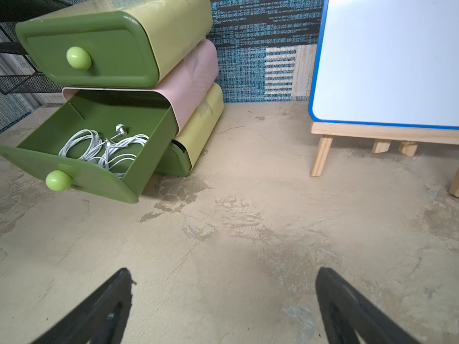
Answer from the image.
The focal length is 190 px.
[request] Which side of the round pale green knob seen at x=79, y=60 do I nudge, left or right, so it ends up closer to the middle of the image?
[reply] Left
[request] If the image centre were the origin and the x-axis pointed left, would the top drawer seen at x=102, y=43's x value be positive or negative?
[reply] Positive
